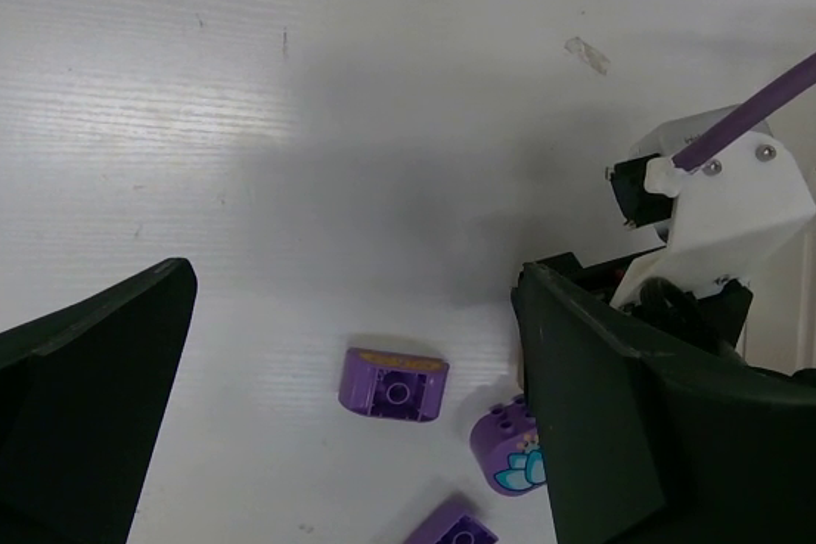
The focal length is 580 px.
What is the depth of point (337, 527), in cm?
36.5
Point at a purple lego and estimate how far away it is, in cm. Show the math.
Position in the image: (388, 385)
Endpoints: (342, 379), (443, 392)
Apparent size = √((443 − 342)² + (392 − 379)²) = 102 px
Actual size ≈ 6.0 cm
Depth = focal length × actual size ÷ apparent size = 580 × 6.0 ÷ 102 = 34.1 cm
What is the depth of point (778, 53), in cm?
35.0
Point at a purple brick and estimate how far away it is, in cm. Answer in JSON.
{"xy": [450, 535], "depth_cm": 35.4}
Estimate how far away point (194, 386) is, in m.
0.340
